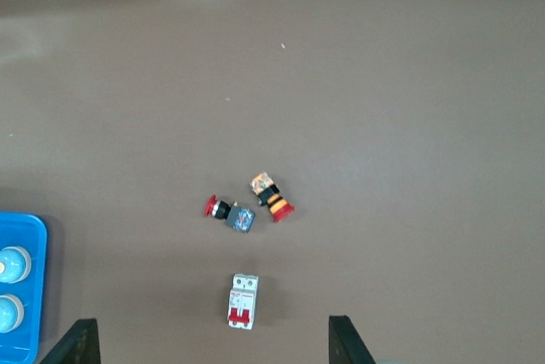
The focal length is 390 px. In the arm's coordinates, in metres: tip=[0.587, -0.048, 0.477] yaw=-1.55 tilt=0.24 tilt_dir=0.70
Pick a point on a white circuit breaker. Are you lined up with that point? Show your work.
White circuit breaker: at (244, 283)
Spot straight below the gripper: (276, 239)
Gap right in the image ≈ -0.047 m
Gap up in the image ≈ -0.065 m
Image right, in the arm's axes = (cos(yaw), sin(yaw)) = (cos(-1.55), sin(-1.55)) = (0.021, -1.000)
Image up, in the arm's axes = (-sin(yaw), cos(yaw)) = (1.000, 0.021)
Move = gap right * image right + gap up * image up = -0.047 * (0.021, -1.000) + (-0.065) * (1.000, 0.021) = (-0.066, 0.046) m
Target = tip + move = (0.587, -0.048) + (-0.066, 0.046) = (0.521, -0.002) m
Distance to move = sqrt((-0.066)^2 + 0.046^2) = 0.080 m
Lined up (within 0.02 m)? 0.080 >= 0.02, so no
